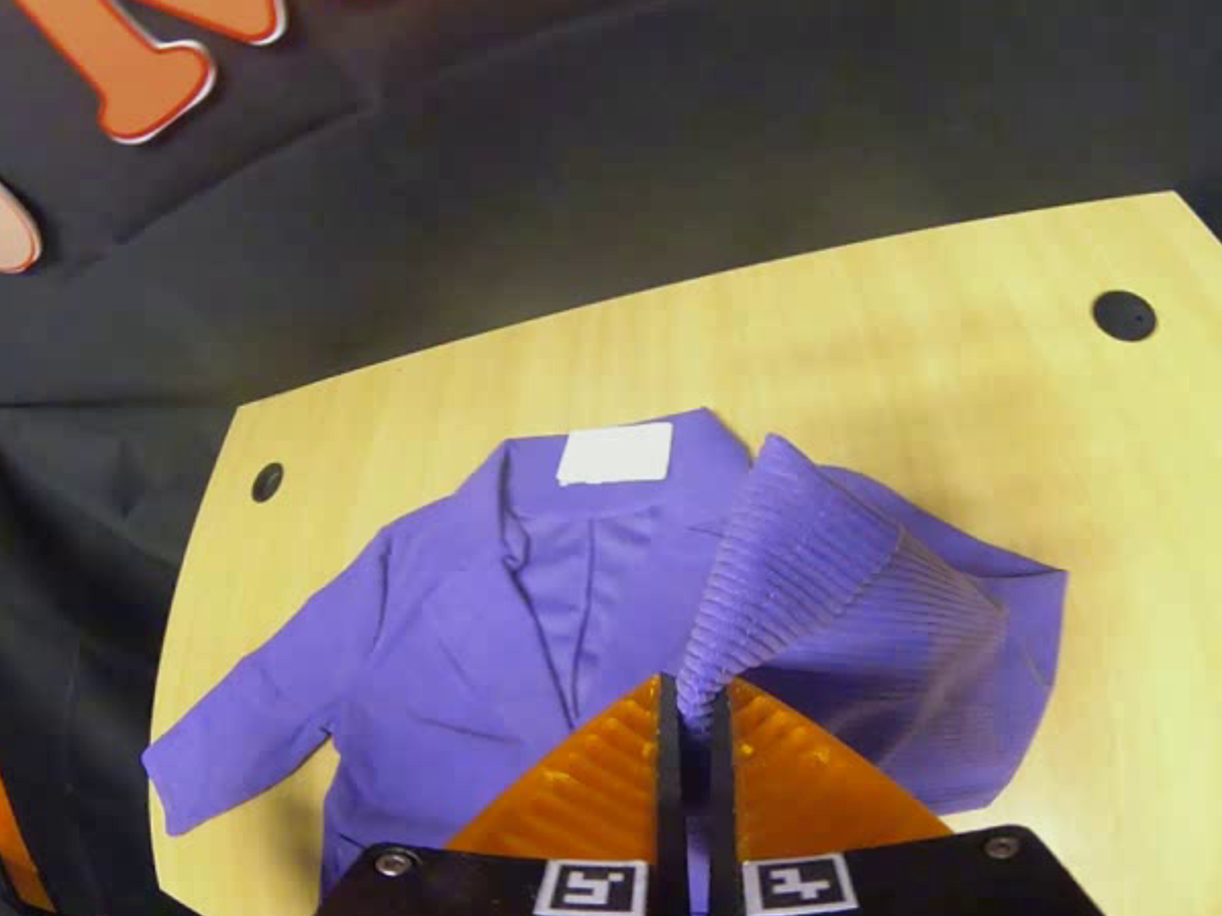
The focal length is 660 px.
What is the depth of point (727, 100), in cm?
37.8
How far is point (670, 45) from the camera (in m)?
0.331
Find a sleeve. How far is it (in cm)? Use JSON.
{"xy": [253, 725], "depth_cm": 43.6}
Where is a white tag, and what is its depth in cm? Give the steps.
Pixel: (617, 455)
Edge pixels: (562, 457), (670, 450)
Size in the image = √((670 - 562)² + (457 - 450)²) = 108 px
True size ≈ 8.5 cm
Distance from the camera = focal length · true size / size in the image = 660 · 8.5 / 108 = 51.9 cm
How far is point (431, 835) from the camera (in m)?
0.332
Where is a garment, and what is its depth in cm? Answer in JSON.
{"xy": [508, 608], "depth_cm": 43.3}
